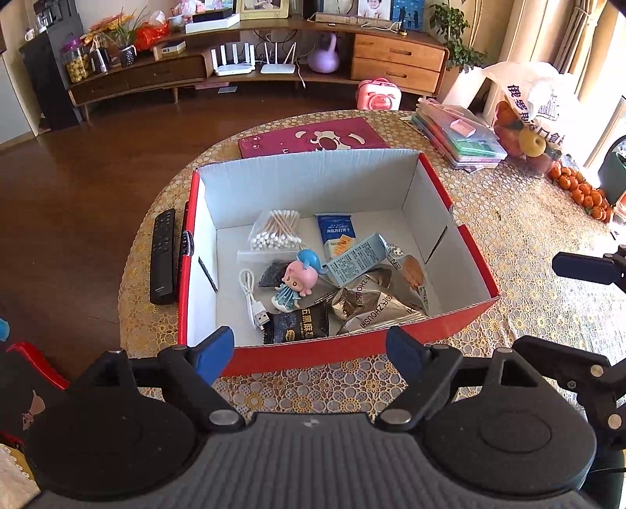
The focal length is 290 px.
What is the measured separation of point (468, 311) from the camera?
8.85 inches

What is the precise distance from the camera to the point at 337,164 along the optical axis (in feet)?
1.111

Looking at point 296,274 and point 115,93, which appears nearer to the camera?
point 296,274

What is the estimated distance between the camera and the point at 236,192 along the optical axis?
1.129 ft

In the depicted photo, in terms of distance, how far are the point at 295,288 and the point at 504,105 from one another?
614mm

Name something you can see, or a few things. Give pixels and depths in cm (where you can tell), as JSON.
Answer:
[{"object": "pink-and-blue figurine", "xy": [297, 280], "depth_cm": 30.2}, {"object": "white USB cable", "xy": [254, 302]}]

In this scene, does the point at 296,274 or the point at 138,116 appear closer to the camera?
the point at 296,274

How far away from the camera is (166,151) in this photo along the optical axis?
1.295 metres

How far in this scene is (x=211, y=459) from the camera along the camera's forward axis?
0.044 m

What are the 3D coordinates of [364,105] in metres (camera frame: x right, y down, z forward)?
(0.287, -0.816, 1.389)

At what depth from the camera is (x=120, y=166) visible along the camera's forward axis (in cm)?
124.7

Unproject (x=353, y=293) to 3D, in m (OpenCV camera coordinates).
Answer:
(0.045, 0.037, 0.305)

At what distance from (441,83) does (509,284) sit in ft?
5.129

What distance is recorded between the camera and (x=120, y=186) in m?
1.167

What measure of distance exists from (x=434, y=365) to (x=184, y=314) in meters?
0.190

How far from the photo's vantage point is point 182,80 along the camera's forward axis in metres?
1.417

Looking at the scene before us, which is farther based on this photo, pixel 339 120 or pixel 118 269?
pixel 118 269

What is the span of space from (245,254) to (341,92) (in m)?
1.649
